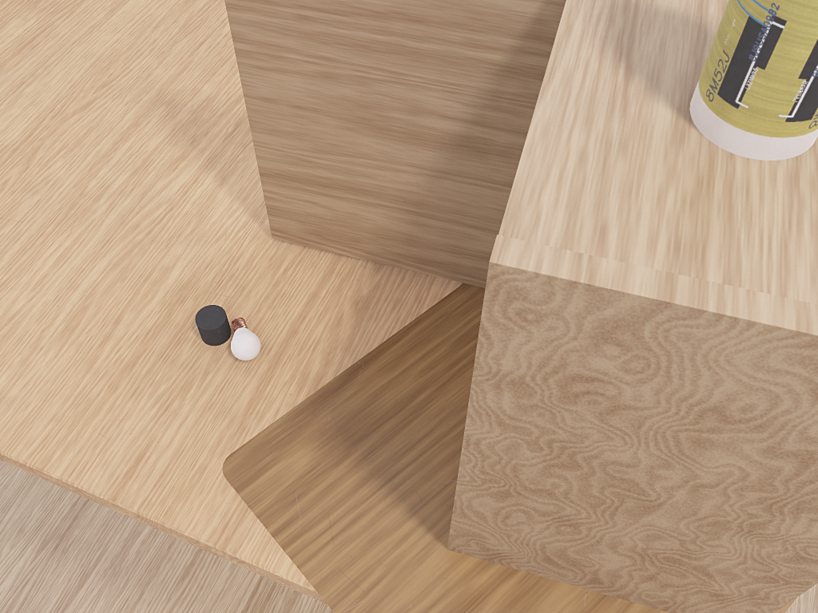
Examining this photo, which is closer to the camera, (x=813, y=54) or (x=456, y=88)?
(x=813, y=54)

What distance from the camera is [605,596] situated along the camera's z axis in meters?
0.639

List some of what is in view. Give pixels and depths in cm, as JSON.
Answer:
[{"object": "bulb", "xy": [244, 341], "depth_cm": 75.0}]

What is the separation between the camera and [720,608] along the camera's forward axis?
1.950 ft

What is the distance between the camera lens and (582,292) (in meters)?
0.348

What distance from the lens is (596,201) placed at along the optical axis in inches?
14.68

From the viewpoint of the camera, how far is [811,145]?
0.395 meters

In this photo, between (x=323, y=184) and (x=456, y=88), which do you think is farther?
(x=323, y=184)

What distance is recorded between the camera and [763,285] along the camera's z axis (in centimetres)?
34.4

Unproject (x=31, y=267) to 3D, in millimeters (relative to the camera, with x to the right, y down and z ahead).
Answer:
(-403, -41, 837)

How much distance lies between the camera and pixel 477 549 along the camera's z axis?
64.0 cm

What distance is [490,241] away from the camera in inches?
29.94

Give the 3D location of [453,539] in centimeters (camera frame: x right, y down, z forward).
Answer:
(3.6, 19.0, 63.8)

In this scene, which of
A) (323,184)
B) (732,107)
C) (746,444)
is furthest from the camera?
(323,184)

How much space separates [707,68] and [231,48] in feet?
2.668

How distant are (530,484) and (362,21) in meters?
0.367

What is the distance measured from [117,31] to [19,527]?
1080mm

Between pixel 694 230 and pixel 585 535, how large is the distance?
10.93 inches
